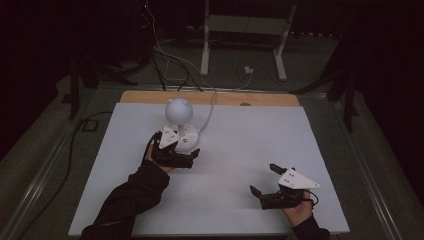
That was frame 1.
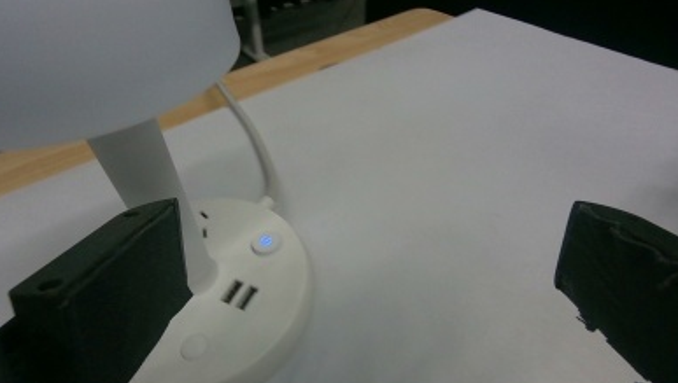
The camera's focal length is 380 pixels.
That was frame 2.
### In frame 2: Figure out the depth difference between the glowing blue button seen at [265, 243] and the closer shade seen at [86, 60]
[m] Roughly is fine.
0.12

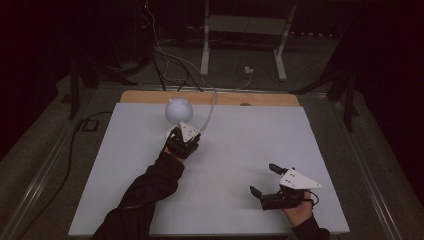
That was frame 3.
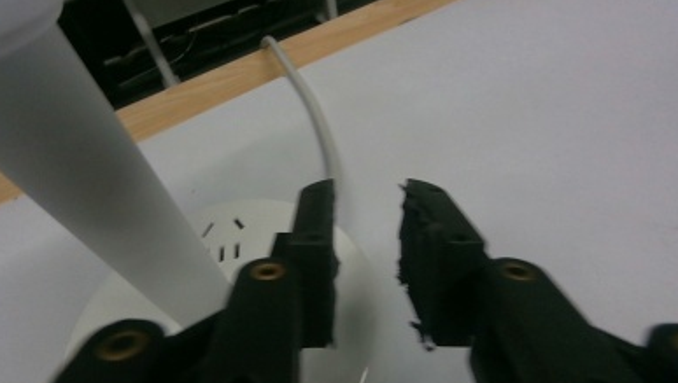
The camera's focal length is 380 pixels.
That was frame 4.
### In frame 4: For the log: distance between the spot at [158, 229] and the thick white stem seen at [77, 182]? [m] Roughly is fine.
0.02

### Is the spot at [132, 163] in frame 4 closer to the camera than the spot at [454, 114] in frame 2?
yes

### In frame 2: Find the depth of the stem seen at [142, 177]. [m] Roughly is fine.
0.14

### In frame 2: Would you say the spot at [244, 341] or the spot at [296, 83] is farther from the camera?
spot at [296, 83]

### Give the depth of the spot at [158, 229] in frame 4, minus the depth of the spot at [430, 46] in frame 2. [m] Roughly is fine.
-0.37

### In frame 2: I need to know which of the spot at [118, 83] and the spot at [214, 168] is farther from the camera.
spot at [214, 168]

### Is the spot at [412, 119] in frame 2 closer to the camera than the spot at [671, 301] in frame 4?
no

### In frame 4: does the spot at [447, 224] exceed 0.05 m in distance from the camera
yes

